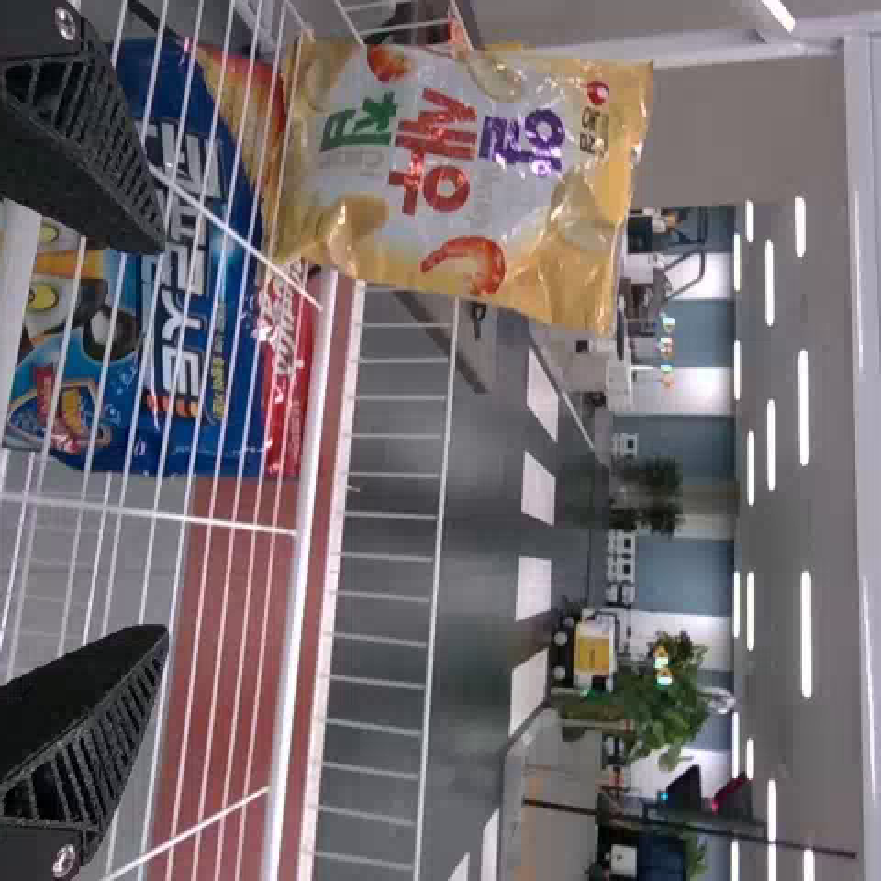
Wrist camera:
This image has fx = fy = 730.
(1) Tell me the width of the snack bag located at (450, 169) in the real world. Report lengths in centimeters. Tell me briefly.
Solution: The real width of the snack bag located at (450, 169) is roughly 15.3 cm.
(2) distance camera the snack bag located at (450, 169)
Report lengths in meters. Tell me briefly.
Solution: The snack bag located at (450, 169) sits 0.438 m from the camera.
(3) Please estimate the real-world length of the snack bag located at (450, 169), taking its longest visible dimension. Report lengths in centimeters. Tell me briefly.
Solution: The longest side of the snack bag located at (450, 169) is approximately 22.1 cm.
